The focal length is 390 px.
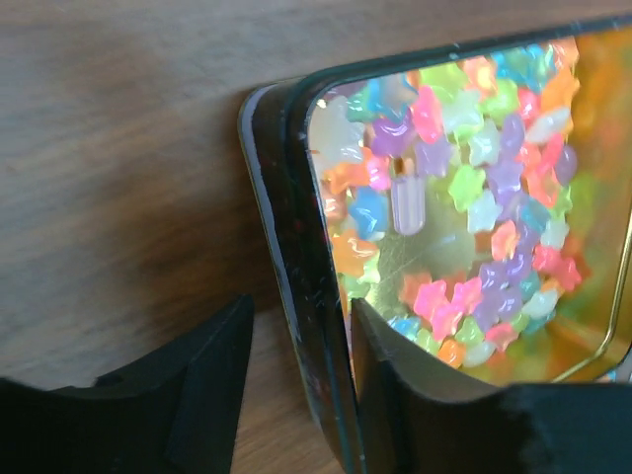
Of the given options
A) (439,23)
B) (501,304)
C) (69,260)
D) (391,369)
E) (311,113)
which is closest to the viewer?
(391,369)

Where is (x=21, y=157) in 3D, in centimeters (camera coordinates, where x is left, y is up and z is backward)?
(8.9, 2.4, -11.2)

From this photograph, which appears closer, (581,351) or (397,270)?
(397,270)

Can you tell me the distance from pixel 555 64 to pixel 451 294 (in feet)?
0.39

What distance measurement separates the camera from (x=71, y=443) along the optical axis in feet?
0.13

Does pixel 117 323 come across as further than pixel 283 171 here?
Yes

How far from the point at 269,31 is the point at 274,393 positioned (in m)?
0.15

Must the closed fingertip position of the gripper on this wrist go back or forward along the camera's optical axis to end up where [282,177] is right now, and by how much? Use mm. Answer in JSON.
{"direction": "back", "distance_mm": 35}

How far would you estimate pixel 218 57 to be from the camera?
12.6 cm

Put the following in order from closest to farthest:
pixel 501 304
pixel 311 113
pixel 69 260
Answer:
1. pixel 311 113
2. pixel 69 260
3. pixel 501 304

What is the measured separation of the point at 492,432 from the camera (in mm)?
34

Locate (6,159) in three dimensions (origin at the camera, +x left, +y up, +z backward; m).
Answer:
(0.092, 0.023, -0.110)

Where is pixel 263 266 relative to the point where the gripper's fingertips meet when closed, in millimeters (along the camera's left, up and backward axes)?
(16, 14, -8)

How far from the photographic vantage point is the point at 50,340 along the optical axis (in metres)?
0.13

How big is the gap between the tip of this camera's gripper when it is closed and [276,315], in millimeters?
23

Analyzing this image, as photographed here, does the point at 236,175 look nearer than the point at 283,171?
No

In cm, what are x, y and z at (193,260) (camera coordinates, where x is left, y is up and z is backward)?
(4.8, -0.7, -14.3)

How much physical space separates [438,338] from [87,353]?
0.523 feet

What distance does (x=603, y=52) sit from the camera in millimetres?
182

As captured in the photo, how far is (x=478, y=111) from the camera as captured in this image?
6.42 inches

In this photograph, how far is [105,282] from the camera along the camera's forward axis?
0.435 ft

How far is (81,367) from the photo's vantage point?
0.14 meters

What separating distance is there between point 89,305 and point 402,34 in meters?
0.15

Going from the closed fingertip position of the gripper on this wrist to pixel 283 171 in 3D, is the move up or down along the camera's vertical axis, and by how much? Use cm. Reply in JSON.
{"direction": "up", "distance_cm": 4.4}

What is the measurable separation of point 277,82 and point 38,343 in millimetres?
121

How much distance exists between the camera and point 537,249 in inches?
8.36

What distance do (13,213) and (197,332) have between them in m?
0.07
